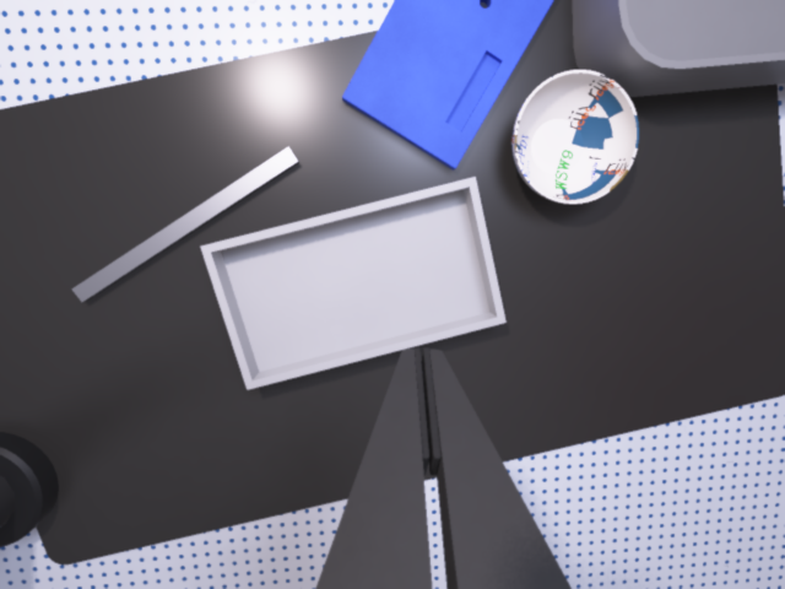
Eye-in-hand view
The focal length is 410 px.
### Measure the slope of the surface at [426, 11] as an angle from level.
0 degrees

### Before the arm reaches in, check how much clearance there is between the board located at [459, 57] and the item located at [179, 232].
5 cm

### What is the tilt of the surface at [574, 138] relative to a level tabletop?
1 degree

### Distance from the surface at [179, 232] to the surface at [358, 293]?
14 cm

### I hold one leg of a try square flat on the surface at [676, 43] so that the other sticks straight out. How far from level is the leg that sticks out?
90 degrees

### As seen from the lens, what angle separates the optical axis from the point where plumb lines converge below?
9 degrees

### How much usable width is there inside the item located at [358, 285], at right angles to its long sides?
10 cm

